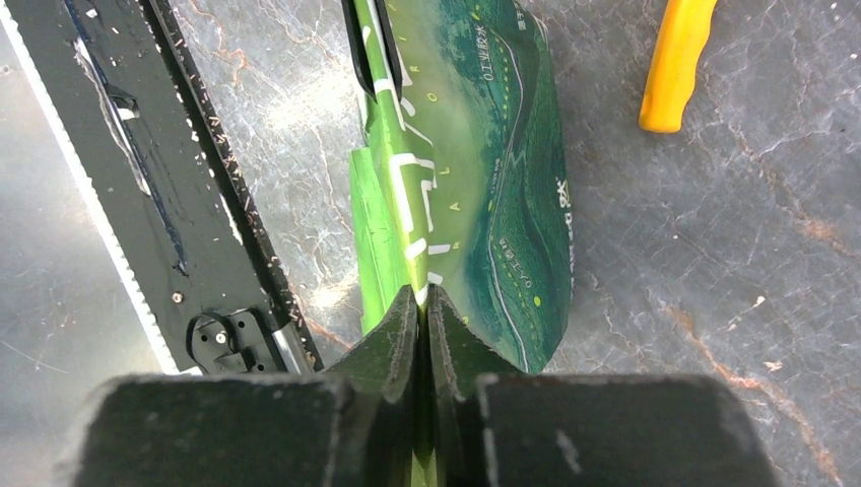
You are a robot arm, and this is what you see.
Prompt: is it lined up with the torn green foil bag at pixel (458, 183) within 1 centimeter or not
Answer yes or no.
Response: no

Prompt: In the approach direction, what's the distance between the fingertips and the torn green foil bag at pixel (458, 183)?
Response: About 3.3 centimeters along the axis.

